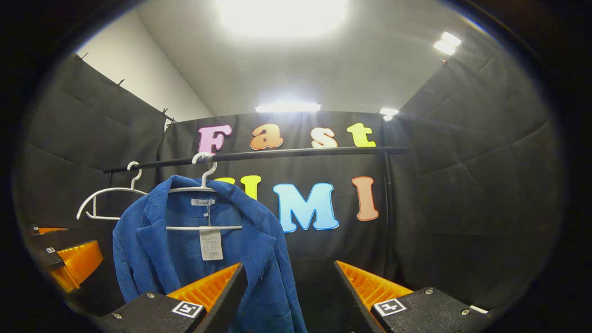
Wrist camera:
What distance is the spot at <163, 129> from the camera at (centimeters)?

It's 121.9 centimeters away.

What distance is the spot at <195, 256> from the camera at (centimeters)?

It's 31.6 centimeters away.

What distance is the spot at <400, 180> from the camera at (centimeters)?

It's 95.0 centimeters away.

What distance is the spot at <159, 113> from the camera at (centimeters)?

It's 117.4 centimeters away.

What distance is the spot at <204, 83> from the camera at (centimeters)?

It's 224.9 centimeters away.

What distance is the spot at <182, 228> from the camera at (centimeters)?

It's 29.9 centimeters away.

